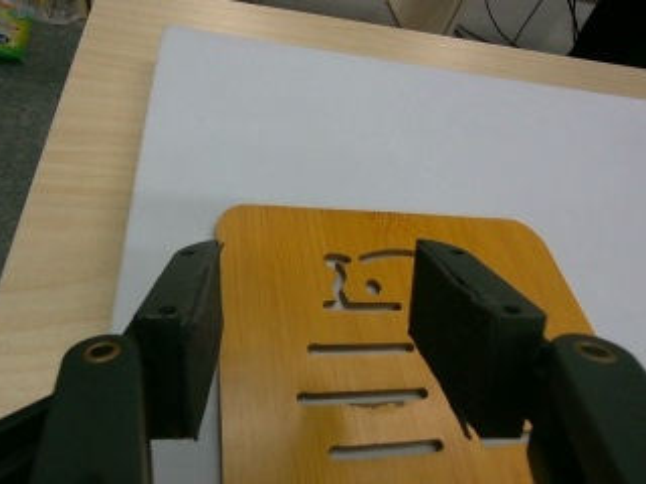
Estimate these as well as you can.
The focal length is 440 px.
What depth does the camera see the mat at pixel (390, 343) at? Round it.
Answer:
It's about 15 cm away.
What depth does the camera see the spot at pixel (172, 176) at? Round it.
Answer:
It's about 17 cm away.
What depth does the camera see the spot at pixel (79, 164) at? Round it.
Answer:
It's about 18 cm away.
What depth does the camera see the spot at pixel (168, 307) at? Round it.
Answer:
It's about 7 cm away.
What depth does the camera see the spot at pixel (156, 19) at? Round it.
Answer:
It's about 27 cm away.
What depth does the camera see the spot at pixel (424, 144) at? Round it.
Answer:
It's about 23 cm away.
